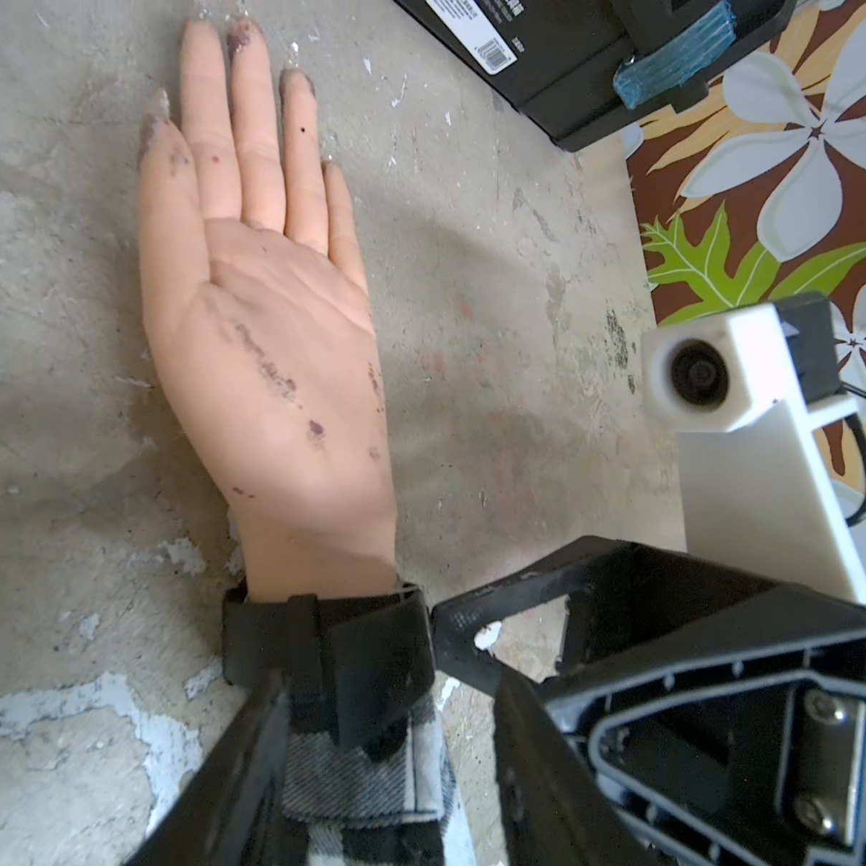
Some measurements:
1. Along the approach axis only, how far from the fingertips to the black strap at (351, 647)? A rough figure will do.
2cm.
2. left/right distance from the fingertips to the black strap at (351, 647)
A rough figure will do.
Left by 1cm.
